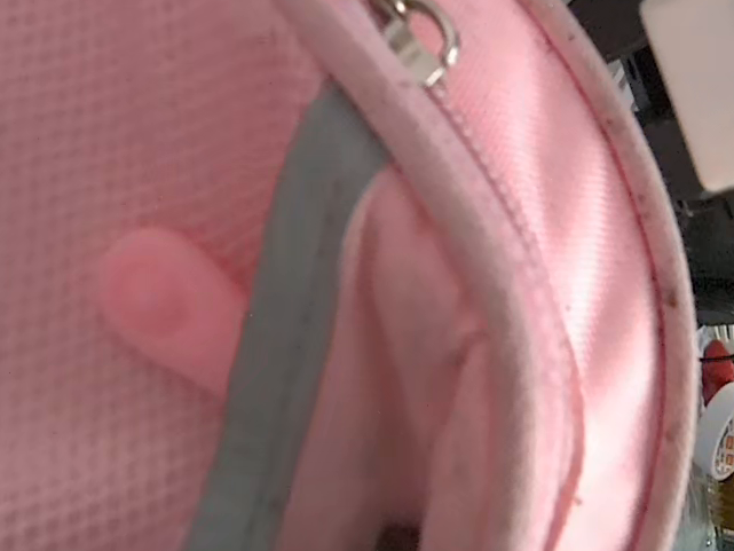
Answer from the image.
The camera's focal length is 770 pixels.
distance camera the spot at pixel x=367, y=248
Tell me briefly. The camera is 8.5 centimetres from the spot at pixel x=367, y=248.
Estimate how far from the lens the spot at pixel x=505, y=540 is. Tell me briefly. About 7.6 centimetres.
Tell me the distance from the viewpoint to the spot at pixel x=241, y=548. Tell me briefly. It's 9.5 centimetres away.
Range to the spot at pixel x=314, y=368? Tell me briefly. About 9.0 centimetres from the camera.
